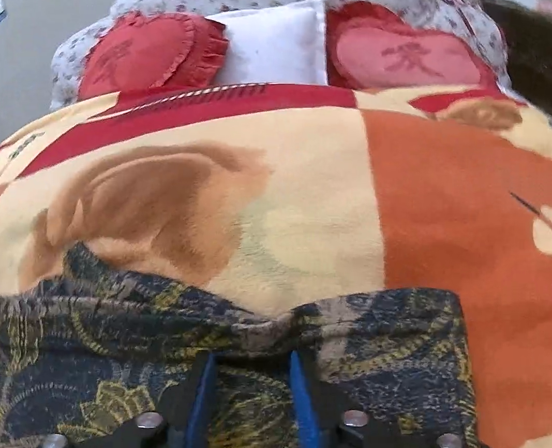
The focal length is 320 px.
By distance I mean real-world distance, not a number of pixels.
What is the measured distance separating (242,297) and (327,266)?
39mm

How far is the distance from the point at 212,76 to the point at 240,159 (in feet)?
1.503

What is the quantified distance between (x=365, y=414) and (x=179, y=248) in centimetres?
10.4

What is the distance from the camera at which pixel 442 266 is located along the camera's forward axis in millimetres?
142

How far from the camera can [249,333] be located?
104 millimetres

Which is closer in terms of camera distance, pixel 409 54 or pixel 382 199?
pixel 382 199

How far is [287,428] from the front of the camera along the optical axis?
0.090 metres

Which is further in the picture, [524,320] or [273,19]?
[273,19]

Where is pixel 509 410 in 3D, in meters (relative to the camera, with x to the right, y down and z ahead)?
(0.116, 0.082, 0.102)

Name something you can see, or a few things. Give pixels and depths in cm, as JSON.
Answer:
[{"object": "white pillow", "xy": [280, 46], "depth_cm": 60.0}]

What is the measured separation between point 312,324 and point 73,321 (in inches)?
4.32

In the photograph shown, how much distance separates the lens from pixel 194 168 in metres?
0.162

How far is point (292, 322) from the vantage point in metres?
0.106

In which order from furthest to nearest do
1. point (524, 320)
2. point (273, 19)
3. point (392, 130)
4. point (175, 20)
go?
point (273, 19) → point (175, 20) → point (392, 130) → point (524, 320)

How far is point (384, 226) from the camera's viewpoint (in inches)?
5.94

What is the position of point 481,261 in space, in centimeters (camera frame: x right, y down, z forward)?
(11.0, 1.5, 14.4)

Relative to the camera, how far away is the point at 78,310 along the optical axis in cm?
12.4

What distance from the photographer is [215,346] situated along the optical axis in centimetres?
10.6
